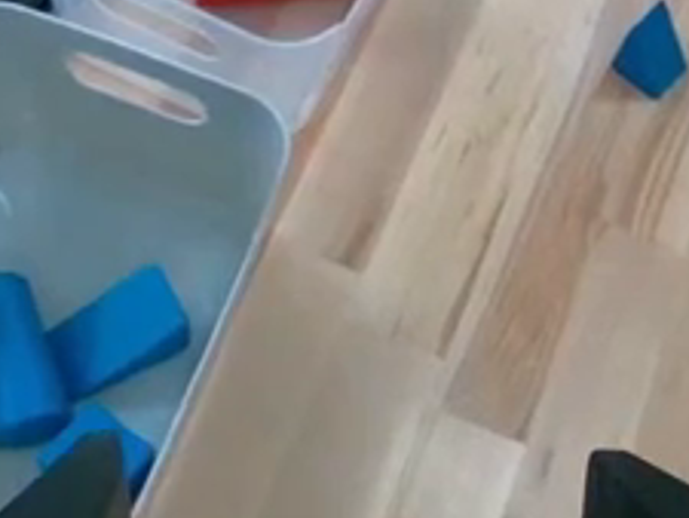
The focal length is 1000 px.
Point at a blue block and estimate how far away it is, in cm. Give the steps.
Position in the image: (120, 335)
Edges: (55, 363), (178, 301)
Size in the image = sqrt((178 - 55)^2 + (363 - 301)^2) = 138 px
True size ≈ 5.5 cm
Distance = focal length * true size / size in the image = 1000 * 5.5 / 138 = 39.9 cm
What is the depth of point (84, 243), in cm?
42.3
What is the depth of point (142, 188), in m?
0.430
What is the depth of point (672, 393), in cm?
43.5
